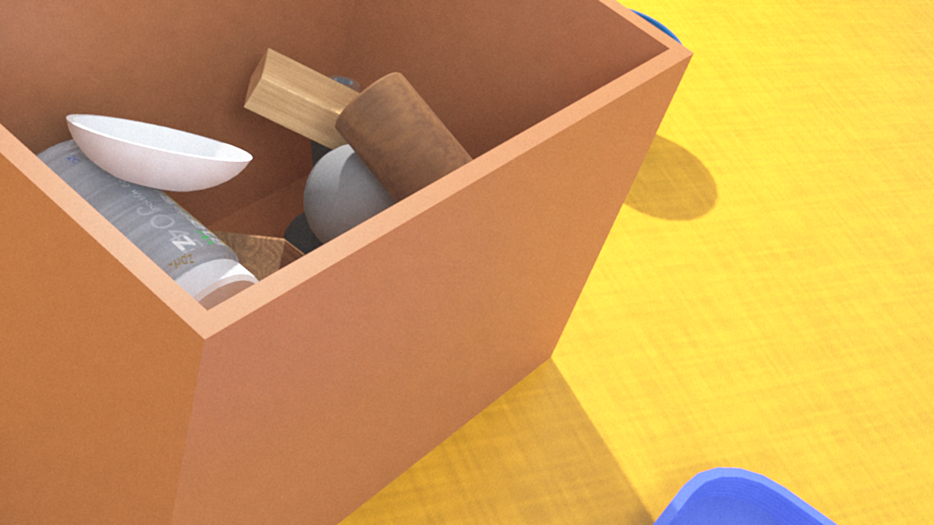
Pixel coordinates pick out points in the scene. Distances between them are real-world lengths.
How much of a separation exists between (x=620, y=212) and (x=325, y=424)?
0.383m

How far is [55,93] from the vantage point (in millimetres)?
567

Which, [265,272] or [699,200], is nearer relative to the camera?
[265,272]

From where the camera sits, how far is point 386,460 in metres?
0.618

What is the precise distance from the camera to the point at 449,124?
0.703 metres

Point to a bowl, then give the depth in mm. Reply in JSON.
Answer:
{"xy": [152, 160], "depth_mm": 512}

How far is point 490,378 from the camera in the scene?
0.671 metres

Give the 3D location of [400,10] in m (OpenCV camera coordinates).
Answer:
(-0.036, -0.137, 0.691)

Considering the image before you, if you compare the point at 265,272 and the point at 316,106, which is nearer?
the point at 265,272

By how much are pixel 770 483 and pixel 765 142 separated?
0.351 meters

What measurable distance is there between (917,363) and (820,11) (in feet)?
1.401

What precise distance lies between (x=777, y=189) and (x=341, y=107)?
40.9 centimetres

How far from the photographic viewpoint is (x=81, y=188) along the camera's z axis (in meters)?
0.542

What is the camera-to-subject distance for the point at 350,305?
1.529 ft

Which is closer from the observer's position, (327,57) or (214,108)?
(214,108)

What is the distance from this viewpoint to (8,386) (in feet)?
1.656

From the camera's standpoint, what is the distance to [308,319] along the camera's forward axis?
444 millimetres

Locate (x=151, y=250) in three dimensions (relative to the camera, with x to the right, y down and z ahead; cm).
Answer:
(-13.1, -0.5, 52.6)
